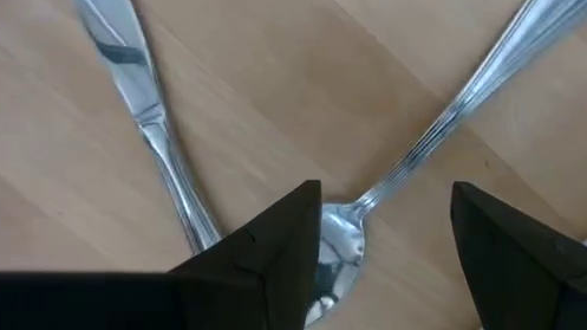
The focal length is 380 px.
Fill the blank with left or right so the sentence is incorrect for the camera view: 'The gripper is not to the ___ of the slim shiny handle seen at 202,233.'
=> right
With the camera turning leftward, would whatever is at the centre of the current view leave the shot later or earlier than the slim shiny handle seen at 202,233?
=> earlier
